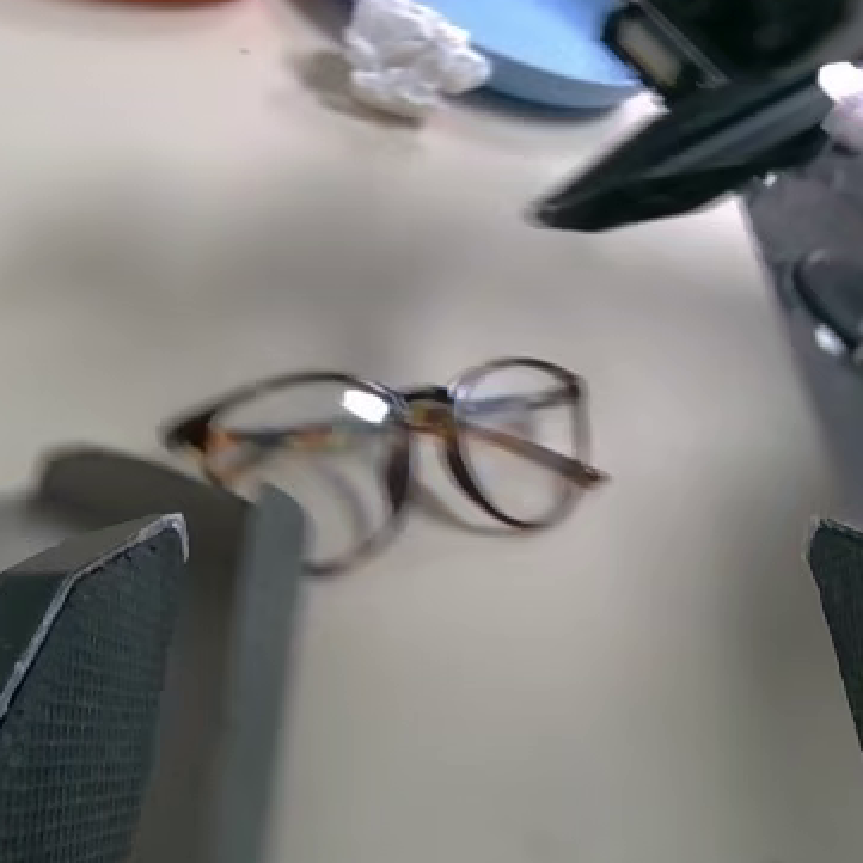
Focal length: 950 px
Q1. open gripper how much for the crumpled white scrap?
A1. 0.060 m.

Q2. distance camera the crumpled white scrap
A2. 0.387 m.

